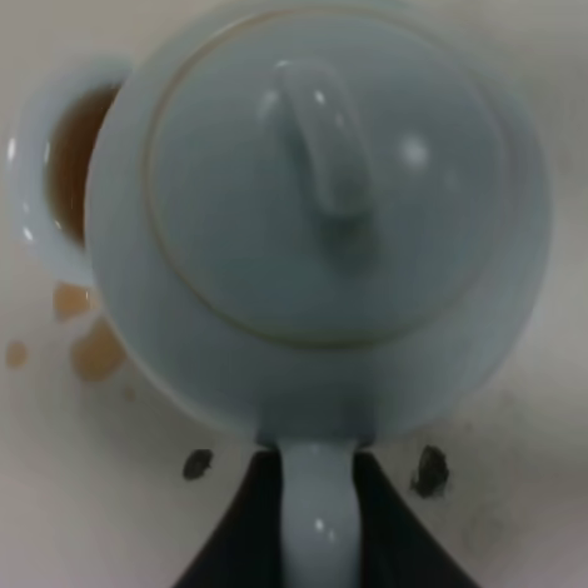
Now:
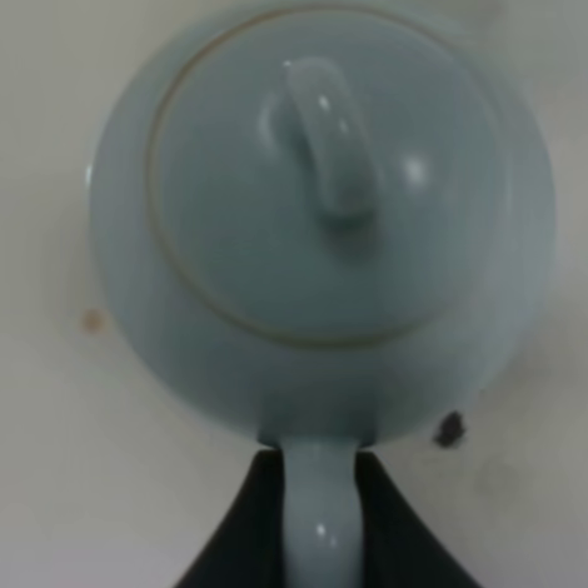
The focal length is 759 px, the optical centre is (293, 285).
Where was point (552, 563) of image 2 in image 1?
out of view
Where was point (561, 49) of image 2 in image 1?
[569, 13]
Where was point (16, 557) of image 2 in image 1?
out of view
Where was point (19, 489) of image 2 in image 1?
out of view
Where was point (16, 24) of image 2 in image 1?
out of view
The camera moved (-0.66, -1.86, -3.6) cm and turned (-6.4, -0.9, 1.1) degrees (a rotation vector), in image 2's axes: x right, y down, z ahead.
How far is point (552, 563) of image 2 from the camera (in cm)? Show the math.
Match in image 1: out of view, so can't triangulate
Depth by eye ≈ 22.0 cm
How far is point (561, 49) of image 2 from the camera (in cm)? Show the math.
Match in image 1: (569, 13)
Lens distortion: small
With the camera's turn undone = (569, 13) rotated by (6.4, 0.9, -1.1) degrees = (590, -95)
Disparity in y = -95 - 49 = -144 px
Pixels from centre = -95 - 285 = -380 px
Depth = (focal length · move down - pixels from centre · move ahead) / disparity = (759 · (-1.86) - (-380) · (-3.6)) / (-144) = (-1411.74 - 1368) / (-144) = -2779.74 / (-144) = 19.3 cm
